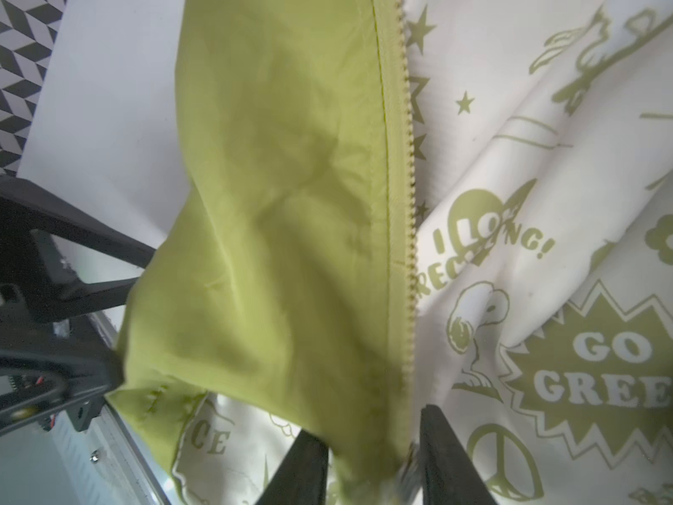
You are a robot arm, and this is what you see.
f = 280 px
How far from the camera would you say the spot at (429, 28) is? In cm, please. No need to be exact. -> Around 12 centimeters
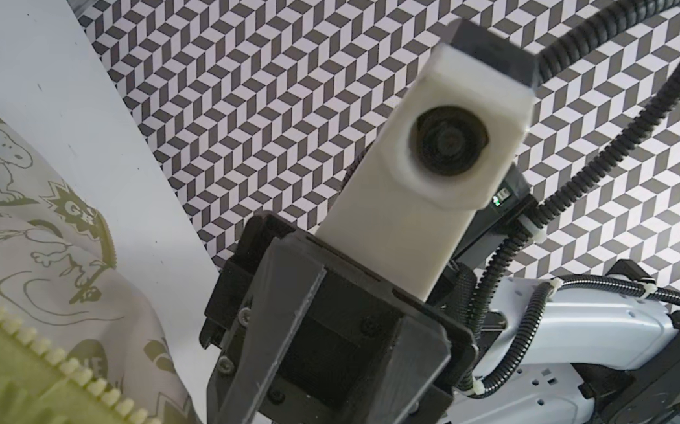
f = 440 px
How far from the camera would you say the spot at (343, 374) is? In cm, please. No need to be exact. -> Around 15 centimeters
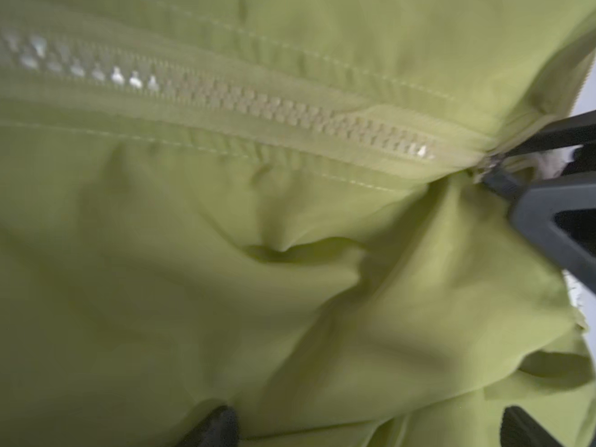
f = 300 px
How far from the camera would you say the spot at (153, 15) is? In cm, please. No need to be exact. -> Around 7 centimeters
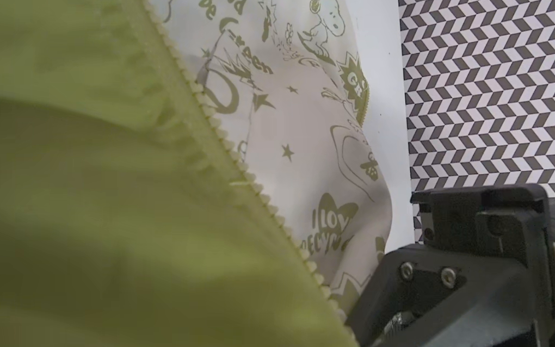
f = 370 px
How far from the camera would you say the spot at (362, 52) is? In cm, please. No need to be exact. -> Around 51 centimeters
